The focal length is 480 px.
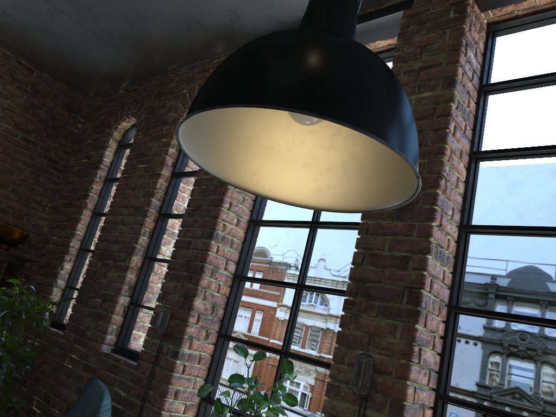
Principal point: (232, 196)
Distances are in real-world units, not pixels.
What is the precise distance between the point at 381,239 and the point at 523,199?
583 millimetres

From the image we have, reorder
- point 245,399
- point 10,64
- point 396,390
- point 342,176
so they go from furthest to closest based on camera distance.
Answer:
point 10,64 > point 245,399 > point 396,390 > point 342,176

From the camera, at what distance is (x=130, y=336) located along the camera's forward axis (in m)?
3.05

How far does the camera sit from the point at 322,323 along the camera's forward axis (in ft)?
7.58

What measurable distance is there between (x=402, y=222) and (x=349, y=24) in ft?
3.47

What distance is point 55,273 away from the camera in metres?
3.76

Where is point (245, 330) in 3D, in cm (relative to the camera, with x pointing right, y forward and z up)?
(7, 262, -73)

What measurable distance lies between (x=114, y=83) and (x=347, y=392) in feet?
11.0

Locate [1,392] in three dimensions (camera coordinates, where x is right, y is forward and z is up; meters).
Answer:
(-1.32, 2.75, -1.13)

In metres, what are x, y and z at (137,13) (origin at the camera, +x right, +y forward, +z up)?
(-0.63, 3.17, 1.21)

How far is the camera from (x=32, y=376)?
3.39m

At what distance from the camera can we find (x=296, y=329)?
2.40 m

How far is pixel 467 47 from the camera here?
6.89ft

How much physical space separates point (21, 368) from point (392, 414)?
7.36 ft

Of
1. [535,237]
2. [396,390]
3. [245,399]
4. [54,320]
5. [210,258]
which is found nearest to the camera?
[396,390]

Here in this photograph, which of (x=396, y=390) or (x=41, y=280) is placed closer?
(x=396, y=390)

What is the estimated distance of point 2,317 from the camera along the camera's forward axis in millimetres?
2894

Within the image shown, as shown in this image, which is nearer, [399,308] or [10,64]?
[399,308]

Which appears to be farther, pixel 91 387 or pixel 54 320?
pixel 54 320

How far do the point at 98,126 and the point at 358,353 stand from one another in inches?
129

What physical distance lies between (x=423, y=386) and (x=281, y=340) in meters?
0.81

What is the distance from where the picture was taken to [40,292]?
3814 millimetres

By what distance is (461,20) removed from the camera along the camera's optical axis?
210 centimetres
